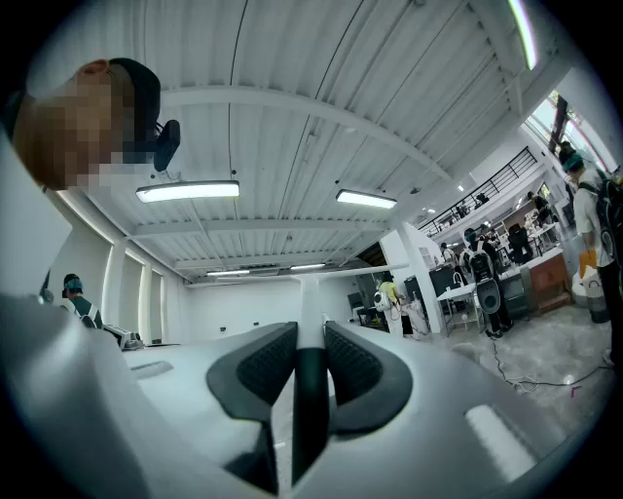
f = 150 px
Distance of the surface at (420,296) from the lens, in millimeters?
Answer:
It's 3129 mm away.
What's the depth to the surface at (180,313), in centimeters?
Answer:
Its depth is about 351.2 cm.
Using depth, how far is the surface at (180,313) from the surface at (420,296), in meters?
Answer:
Roughly 6.919 m.
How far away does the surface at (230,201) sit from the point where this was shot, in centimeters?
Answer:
Depth: 205.8 cm.
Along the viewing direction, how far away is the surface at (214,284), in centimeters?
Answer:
Around 421.6 cm.
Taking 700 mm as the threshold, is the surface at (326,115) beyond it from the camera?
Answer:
Yes
